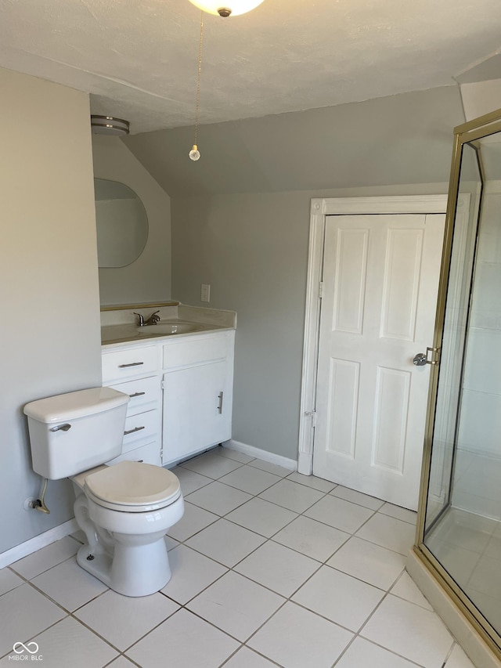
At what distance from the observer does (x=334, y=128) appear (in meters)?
2.44

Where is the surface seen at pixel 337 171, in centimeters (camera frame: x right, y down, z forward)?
(48, -88, 271)

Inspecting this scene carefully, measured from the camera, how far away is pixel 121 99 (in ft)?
7.55

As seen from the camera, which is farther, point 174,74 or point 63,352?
point 63,352

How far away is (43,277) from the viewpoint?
7.13 ft

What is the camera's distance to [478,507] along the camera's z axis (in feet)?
7.36

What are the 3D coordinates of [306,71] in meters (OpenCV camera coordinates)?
(0.21, -0.99, 1.88)

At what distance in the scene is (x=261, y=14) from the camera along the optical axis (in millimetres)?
1441

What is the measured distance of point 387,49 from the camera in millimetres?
1667

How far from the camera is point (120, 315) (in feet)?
10.8

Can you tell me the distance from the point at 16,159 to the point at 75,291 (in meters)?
0.60

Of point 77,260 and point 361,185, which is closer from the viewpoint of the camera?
point 77,260

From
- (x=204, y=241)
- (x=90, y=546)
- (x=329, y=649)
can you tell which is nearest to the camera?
(x=329, y=649)

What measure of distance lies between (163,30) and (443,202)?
159 cm

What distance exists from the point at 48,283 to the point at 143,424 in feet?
3.35

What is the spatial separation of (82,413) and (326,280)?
1559 mm

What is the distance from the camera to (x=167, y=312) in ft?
11.8

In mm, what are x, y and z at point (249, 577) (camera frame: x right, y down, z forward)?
(-5, 1067, 2176)

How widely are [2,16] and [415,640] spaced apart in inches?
100

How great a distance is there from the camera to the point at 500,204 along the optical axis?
2.14 meters

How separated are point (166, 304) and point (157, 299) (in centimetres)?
8

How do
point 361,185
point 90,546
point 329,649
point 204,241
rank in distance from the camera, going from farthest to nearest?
point 204,241, point 361,185, point 90,546, point 329,649

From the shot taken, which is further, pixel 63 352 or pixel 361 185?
pixel 361 185
